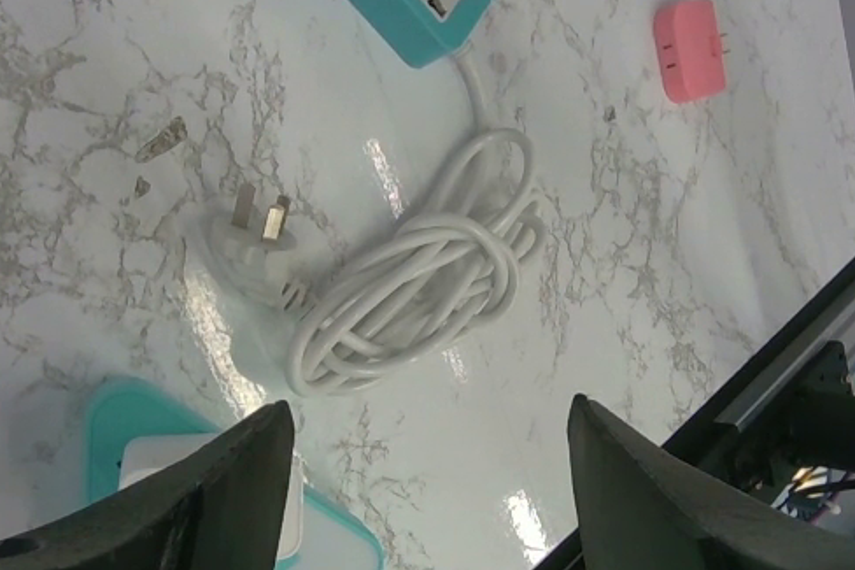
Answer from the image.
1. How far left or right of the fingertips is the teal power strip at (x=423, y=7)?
Left 4 millimeters.
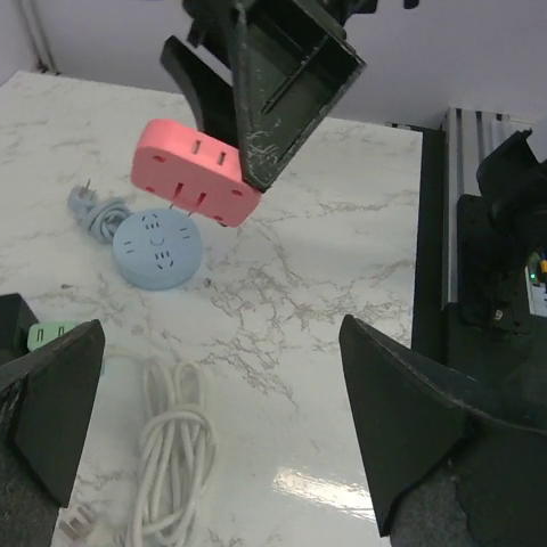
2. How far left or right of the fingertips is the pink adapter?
Left 19 millimeters.
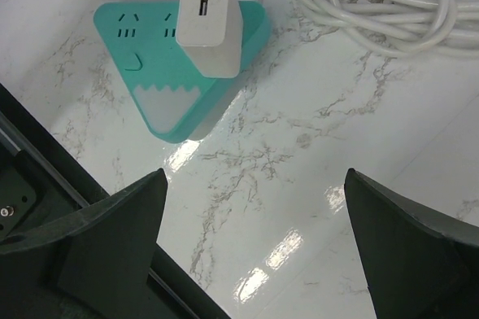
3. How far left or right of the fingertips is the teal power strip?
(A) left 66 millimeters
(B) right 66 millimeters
(A)
